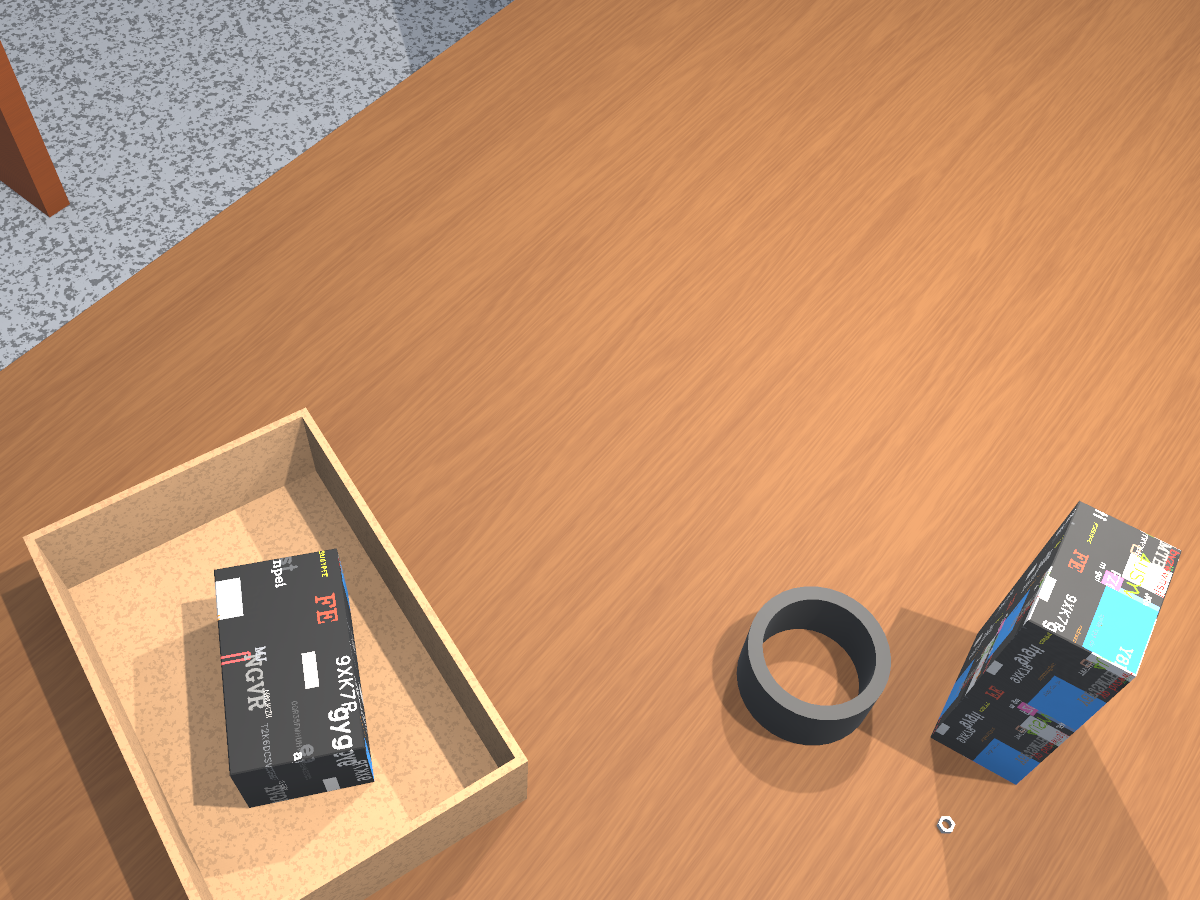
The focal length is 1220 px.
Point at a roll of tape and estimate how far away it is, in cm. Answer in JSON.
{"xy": [828, 622], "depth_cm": 85.4}
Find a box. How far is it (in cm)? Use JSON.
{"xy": [1058, 643], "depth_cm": 67.5}
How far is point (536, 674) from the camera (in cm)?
84.0
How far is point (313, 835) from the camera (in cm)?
76.9
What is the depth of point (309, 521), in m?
0.891
